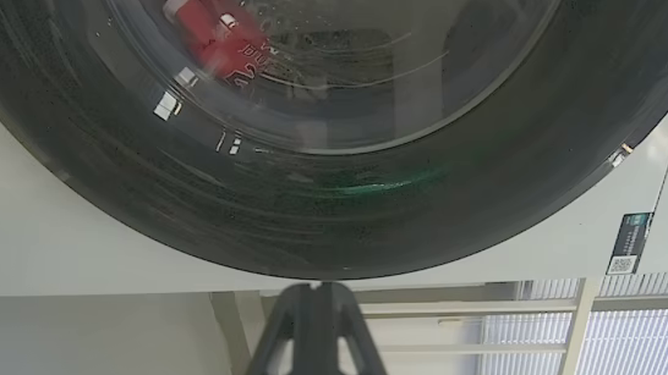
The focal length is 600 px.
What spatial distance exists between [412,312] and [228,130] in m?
1.547

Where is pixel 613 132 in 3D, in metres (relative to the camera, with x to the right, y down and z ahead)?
(0.181, -0.035, 0.396)

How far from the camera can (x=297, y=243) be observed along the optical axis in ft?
1.490

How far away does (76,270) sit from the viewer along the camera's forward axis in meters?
0.542

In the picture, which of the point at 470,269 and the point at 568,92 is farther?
the point at 470,269

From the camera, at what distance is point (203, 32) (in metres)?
0.469

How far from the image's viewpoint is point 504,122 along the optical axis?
1.367ft

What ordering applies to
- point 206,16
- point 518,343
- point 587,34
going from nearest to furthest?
point 587,34 → point 206,16 → point 518,343

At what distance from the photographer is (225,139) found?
0.441 m

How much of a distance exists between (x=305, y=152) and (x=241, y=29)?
0.390 ft

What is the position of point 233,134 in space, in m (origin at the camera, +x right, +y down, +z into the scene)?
(-0.074, -0.038, 0.444)

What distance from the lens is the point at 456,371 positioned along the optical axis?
1.992 m

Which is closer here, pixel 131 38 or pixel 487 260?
pixel 131 38

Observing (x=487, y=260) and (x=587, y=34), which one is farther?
(x=487, y=260)

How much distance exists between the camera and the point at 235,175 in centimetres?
44.2

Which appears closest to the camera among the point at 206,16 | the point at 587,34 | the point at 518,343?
the point at 587,34

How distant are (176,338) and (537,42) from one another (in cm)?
121.3

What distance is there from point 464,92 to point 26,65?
0.294m

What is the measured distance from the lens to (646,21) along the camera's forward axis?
36.7 cm

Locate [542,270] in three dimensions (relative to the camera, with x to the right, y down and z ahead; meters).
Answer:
(0.183, 0.074, 0.523)

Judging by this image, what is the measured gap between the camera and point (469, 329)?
1899mm

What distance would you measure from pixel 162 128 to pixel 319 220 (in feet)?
0.435
